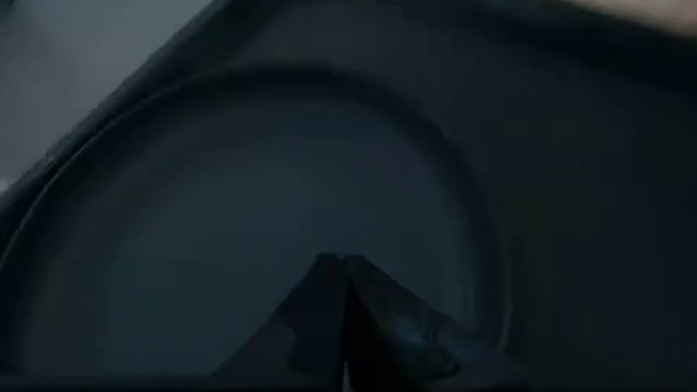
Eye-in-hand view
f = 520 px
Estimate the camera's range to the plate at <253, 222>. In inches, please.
Looks like 10.7in.
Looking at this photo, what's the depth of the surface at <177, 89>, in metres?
I'd estimate 0.297m.
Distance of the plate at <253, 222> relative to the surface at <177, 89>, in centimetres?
Best guess: 9.6cm.
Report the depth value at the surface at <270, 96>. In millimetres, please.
Somewhere near 300mm.
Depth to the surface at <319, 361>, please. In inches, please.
2.5in.
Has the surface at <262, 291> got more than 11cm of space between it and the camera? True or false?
True.
